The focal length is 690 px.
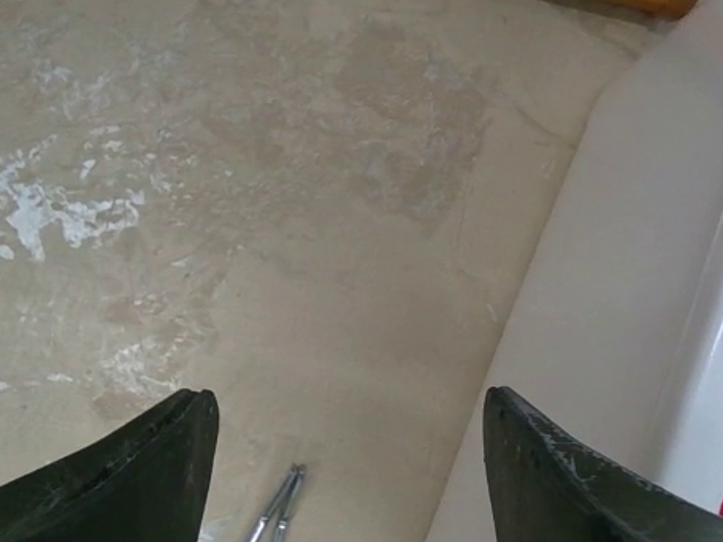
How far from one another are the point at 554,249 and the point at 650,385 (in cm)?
13.2

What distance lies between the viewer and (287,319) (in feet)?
0.952

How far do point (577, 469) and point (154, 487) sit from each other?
0.211ft

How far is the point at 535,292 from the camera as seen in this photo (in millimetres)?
283

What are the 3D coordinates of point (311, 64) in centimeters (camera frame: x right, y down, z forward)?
(-2.2, -9.1, 30.4)

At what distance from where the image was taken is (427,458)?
11.55 inches

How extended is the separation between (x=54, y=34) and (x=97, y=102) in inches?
1.30

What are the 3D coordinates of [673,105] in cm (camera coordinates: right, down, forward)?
(10.2, -5.4, 22.0)

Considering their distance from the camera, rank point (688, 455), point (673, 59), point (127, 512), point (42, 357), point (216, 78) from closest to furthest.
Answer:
point (127, 512) → point (688, 455) → point (673, 59) → point (42, 357) → point (216, 78)

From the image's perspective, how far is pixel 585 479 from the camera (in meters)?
0.091

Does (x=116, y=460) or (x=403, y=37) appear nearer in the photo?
(x=116, y=460)

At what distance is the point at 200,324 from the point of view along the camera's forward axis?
28.4 cm

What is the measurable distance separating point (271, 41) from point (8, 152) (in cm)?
11.8

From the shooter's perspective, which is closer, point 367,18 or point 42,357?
point 42,357

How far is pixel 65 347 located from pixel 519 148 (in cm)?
21.4

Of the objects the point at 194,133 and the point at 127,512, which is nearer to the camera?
the point at 127,512

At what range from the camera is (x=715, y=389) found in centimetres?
13.3

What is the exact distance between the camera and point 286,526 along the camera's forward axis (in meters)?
0.279

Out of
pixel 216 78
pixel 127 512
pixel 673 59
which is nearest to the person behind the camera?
pixel 127 512

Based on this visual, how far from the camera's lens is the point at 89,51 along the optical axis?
0.946 feet

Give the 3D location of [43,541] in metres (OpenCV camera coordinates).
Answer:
(-0.034, 0.029, 0.072)

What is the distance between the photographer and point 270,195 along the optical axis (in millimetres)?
295
